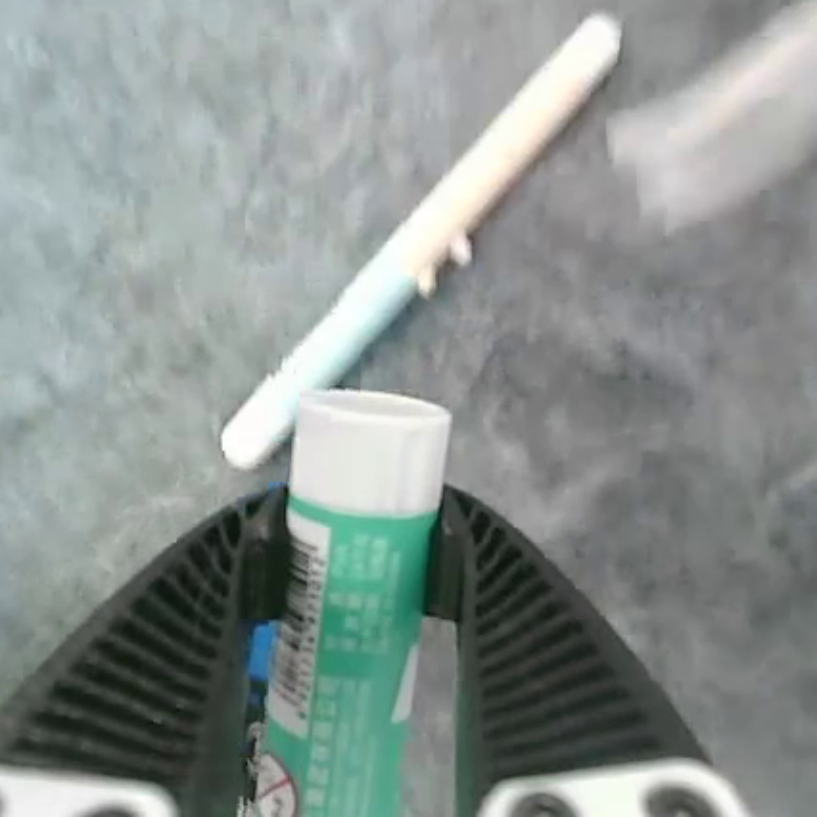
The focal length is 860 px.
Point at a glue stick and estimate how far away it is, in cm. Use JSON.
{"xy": [350, 583], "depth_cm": 11.6}
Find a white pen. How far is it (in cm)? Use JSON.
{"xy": [432, 231], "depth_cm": 22.4}
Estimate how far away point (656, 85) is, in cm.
24.0
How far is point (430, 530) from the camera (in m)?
0.12
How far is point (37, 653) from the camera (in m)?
0.22
